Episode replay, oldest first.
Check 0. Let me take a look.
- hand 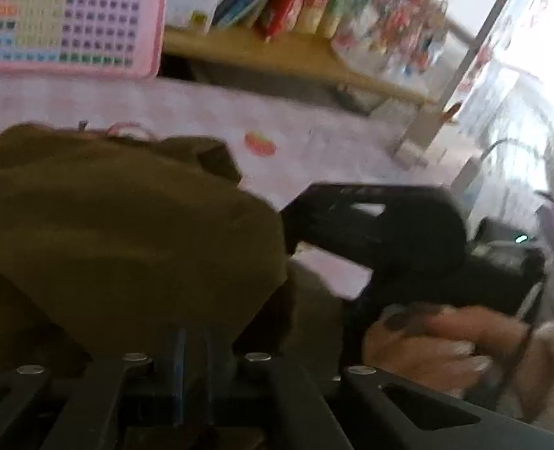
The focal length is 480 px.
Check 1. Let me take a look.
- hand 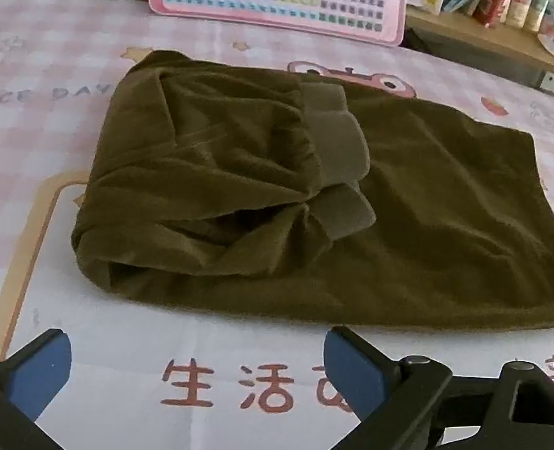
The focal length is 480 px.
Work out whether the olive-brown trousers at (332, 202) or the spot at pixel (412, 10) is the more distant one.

the spot at pixel (412, 10)

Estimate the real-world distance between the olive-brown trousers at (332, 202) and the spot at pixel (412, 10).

44.5 centimetres

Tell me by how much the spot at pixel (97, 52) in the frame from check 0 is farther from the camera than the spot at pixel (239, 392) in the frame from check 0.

36.0 centimetres

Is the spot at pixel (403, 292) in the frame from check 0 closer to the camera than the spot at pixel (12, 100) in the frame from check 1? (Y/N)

Y

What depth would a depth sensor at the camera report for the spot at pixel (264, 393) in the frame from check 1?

21.4 centimetres

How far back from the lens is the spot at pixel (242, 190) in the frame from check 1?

24.3 centimetres

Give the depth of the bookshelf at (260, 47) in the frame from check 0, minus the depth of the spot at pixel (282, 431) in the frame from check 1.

40.2 centimetres

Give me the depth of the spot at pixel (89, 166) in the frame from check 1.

29.5 centimetres

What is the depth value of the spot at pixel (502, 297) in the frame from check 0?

22.7 centimetres

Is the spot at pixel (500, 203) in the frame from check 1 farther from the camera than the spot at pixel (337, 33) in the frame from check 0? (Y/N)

N

